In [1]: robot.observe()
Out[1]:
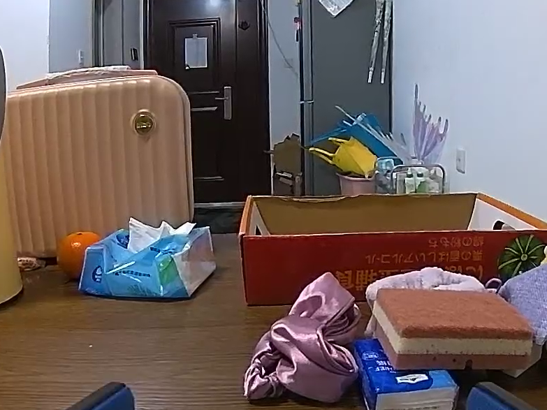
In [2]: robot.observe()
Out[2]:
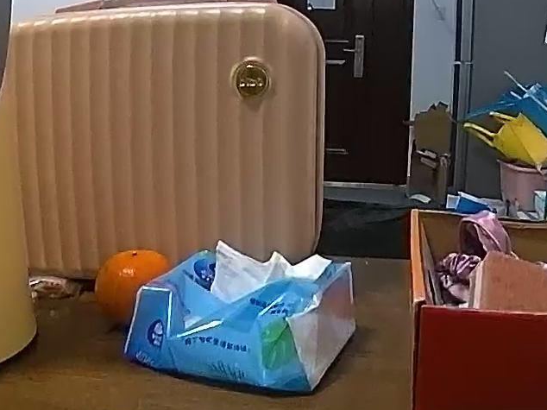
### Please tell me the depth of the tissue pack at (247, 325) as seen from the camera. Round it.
Roughly 15 inches

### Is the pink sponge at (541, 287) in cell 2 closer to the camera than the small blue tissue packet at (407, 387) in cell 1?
No

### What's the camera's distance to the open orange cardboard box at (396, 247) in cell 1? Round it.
Roughly 20 inches

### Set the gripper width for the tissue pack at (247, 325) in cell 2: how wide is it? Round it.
Roughly 3 inches

